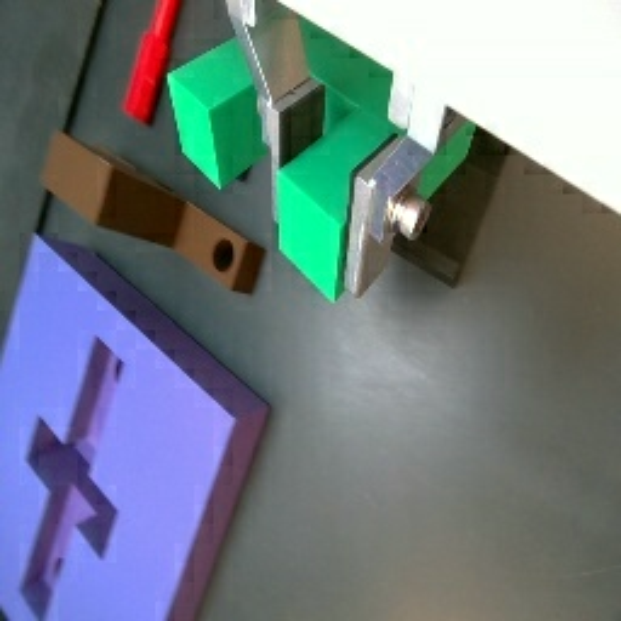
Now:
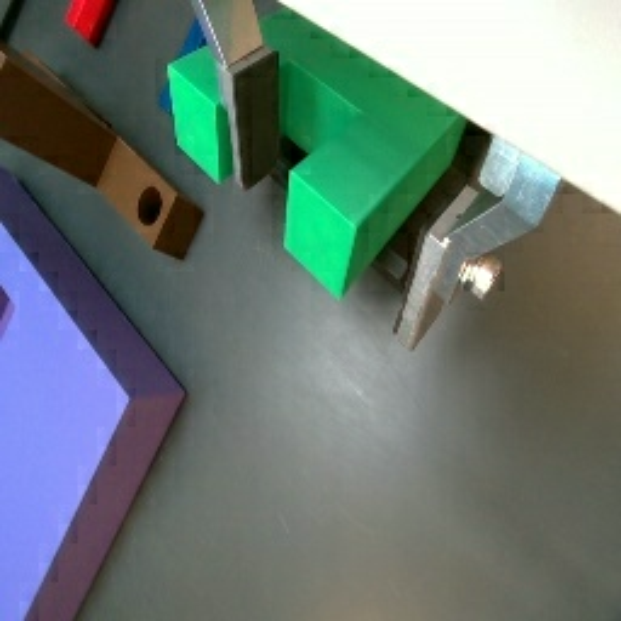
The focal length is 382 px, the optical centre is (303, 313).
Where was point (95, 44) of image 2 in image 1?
[149, 123]
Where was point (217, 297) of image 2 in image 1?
[286, 319]
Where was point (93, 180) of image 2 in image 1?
[169, 242]
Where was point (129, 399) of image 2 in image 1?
[233, 419]
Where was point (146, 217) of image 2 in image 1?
[222, 265]
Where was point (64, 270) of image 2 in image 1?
[154, 323]
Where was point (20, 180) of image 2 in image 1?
[98, 254]
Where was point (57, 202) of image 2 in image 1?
[132, 265]
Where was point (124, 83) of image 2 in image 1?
[179, 151]
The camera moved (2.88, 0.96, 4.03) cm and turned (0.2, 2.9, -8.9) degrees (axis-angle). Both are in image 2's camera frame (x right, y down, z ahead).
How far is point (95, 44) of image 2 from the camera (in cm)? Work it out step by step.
In image 1: (149, 123)
Lens distortion: small, but non-square pixels can throw off triangulation
Estimated depth ≈ 30.2 cm
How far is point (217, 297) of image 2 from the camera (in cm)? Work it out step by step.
In image 1: (286, 319)
Lens distortion: small
Corrected for the turn = (286, 319) rotated by (-0.2, -2.9, 8.9) degrees = (266, 316)
Parallax in x = 266 − 217 = 49 px
Pixels from centre = 266 − 303 = -37 px
Depth = (focal length × move right − pixels from centre × move ahead) / parallax = (382 × 2.88 − (-37) × 4.03) / 49 = (1100.16 − (-149.11)) / 49 = 1249.27 / 49 = 25.5 cm
